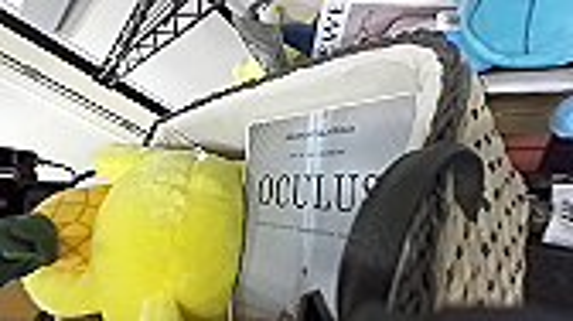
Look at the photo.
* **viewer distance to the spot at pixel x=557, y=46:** 22.8 cm
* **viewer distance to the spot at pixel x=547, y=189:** 48.7 cm
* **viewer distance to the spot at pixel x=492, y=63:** 27.3 cm
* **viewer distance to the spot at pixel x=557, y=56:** 23.5 cm
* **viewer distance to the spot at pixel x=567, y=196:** 47.7 cm
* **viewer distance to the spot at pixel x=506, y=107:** 38.5 cm
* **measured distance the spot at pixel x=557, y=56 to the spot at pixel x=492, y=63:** 4.6 cm
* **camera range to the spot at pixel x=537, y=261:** 78.7 cm
